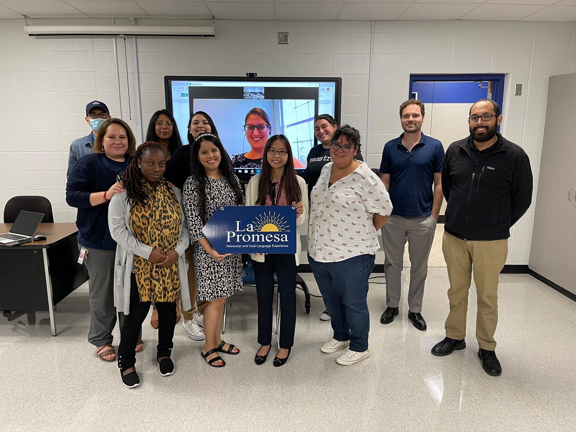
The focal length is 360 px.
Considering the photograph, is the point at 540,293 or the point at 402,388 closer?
the point at 402,388

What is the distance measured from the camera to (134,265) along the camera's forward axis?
2.15 meters

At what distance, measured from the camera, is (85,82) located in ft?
12.7

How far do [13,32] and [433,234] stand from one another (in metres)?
4.66

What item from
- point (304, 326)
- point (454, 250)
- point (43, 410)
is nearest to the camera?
point (43, 410)

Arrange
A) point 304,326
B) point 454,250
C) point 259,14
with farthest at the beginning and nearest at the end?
point 259,14, point 304,326, point 454,250

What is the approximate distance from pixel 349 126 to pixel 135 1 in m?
2.51

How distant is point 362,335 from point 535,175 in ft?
10.4

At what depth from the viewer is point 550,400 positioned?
2123mm

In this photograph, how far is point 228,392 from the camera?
2188 millimetres

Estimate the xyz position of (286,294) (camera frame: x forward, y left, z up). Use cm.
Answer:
(235, 1, -52)

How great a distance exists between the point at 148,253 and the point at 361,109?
290cm

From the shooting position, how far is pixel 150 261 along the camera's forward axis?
6.93 feet

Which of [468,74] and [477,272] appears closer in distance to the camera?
[477,272]

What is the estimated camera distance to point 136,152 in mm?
2092

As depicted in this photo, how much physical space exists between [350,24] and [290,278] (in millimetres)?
2958

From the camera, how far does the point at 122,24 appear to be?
3.74m

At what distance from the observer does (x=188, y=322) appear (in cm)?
290

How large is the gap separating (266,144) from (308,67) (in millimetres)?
2094

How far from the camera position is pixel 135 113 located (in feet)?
12.9

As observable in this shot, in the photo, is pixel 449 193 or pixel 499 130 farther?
pixel 499 130

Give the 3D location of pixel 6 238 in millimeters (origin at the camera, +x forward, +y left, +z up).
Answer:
(2816, 2224, -179)

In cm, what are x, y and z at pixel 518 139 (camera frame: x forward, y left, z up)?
(405, -262, 87)
